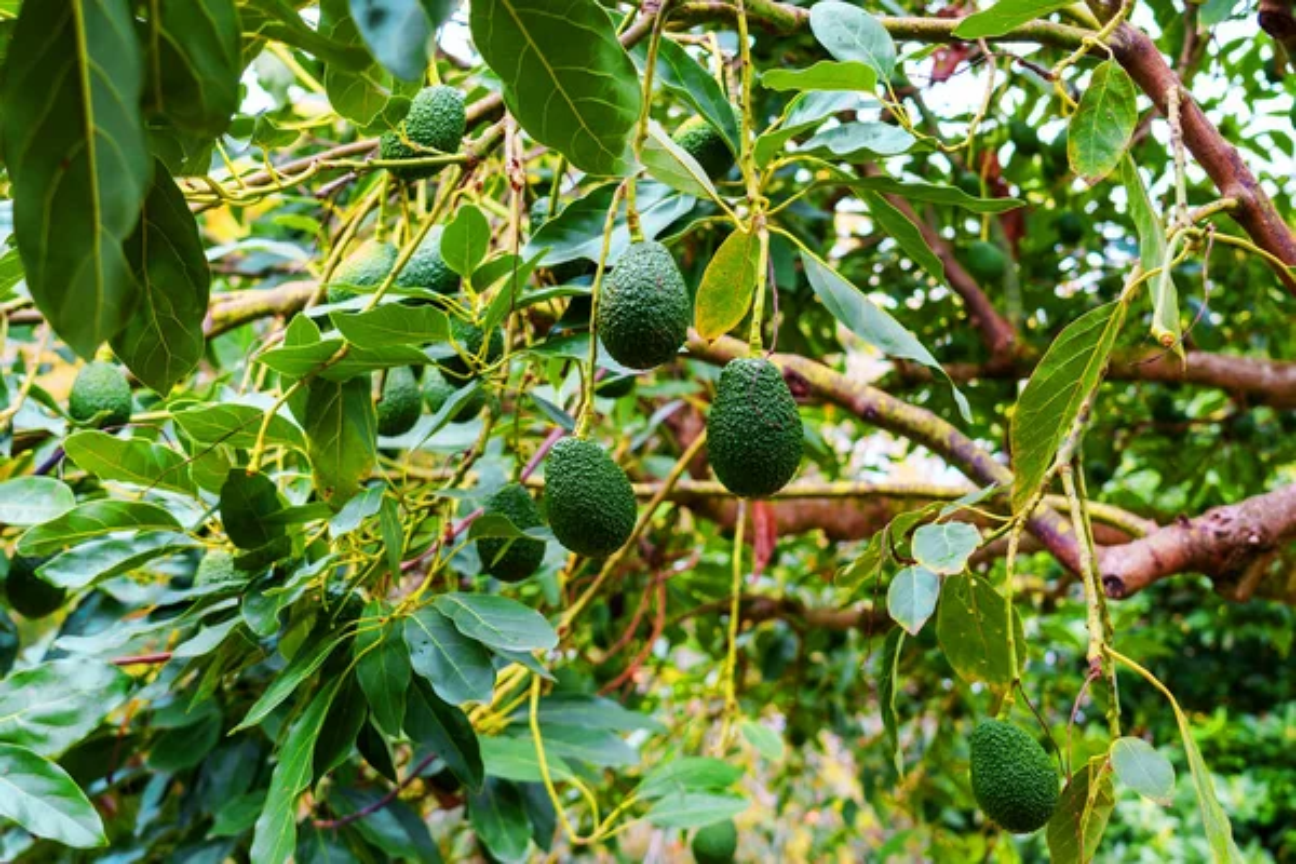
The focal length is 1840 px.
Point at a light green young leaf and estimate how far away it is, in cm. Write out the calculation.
Location: (1059, 396)
Edges: (1014, 508), (1109, 303)
Size in the image = sqrt((1109 - 1014)^2 + (508 - 303)^2) = 226 px
Actual size ≈ 15.4 cm
Depth = focal length * actual size / size in the image = 1840 * 15.4 / 226 = 125.4 cm
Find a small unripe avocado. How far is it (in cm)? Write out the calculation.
Location: (754, 430)
Edges: (750, 359), (757, 497)
Size in the image = sqrt((757 - 750)^2 + (497 - 359)^2) = 138 px
Actual size ≈ 9.0 cm
Depth = focal length * actual size / size in the image = 1840 * 9.0 / 138 = 120.0 cm
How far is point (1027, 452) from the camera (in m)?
1.26
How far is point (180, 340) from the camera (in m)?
1.12
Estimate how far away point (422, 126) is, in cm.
138.9
